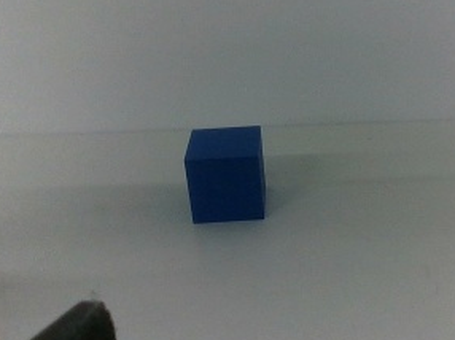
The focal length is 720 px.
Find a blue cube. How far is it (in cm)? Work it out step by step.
Position in the image: (225, 173)
Opposite edges: (222, 129), (227, 221)
Span in pixels = √((227 − 222)² + (221 − 129)²) = 92 px
Actual span ≈ 6.6 cm
Distance from the camera = focal length × actual span / span in pixels = 720 × 6.6 / 92 = 51.7 cm
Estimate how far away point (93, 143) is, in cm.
64.0
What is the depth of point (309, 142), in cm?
62.9
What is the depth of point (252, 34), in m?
0.63
